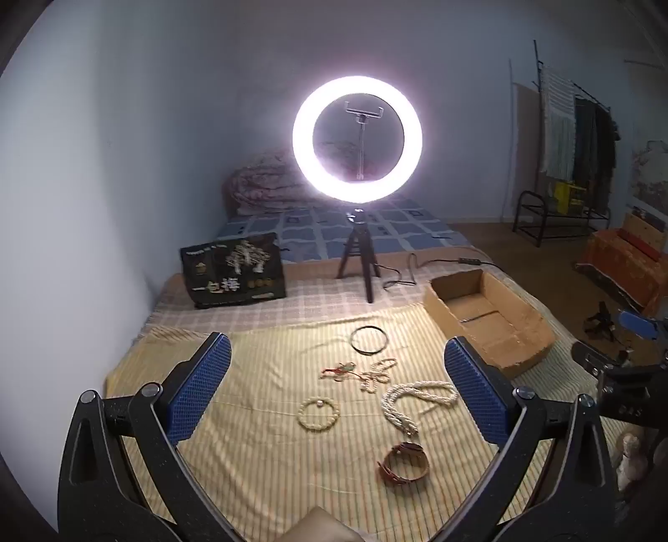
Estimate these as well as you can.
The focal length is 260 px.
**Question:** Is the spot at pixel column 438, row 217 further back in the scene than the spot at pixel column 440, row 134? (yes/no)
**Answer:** yes

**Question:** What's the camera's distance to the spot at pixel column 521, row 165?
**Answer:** ~67.8 in

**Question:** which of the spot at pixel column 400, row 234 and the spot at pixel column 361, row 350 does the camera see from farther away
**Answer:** the spot at pixel column 400, row 234

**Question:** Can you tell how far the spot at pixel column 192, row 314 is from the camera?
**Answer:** ~20.4 in

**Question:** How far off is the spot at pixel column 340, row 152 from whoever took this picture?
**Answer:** ~45.4 in

